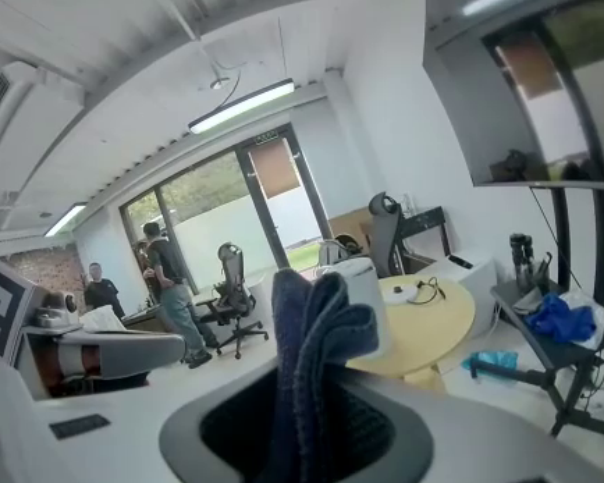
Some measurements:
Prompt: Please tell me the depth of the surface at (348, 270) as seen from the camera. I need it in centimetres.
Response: ~50.2 cm

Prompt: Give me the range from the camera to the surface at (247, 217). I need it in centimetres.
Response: ~325.1 cm

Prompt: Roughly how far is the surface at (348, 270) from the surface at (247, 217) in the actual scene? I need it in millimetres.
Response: ~2955 mm

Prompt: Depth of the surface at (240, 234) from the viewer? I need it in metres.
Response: ~3.284 m

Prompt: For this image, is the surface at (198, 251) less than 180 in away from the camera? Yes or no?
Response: Yes

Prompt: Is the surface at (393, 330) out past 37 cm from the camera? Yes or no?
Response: Yes

